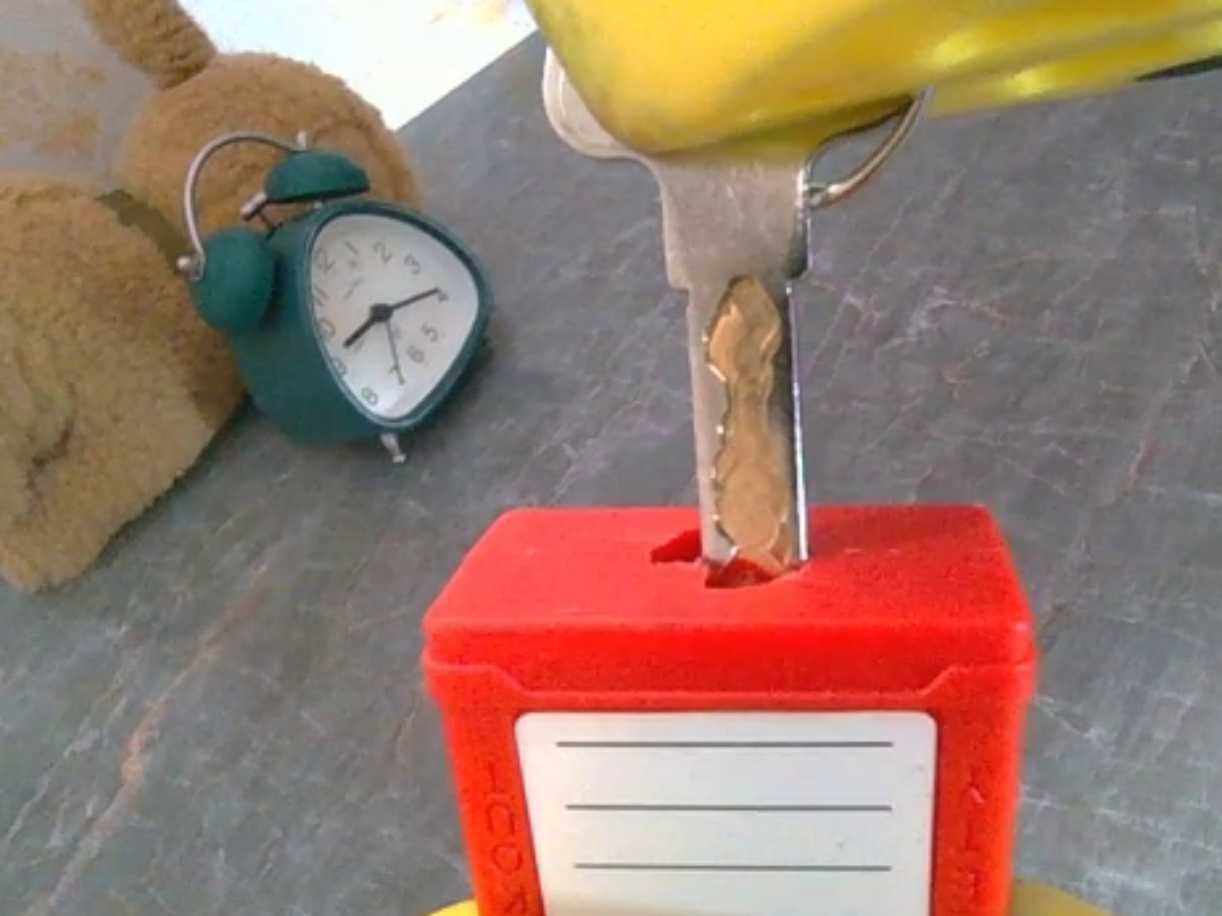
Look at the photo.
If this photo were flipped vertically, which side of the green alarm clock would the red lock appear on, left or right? Right
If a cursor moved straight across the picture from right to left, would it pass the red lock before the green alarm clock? Yes
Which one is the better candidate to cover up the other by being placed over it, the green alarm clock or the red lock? The green alarm clock
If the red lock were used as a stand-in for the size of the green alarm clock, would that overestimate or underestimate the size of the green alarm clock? Underestimate
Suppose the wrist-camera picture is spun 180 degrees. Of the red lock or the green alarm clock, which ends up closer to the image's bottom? The green alarm clock
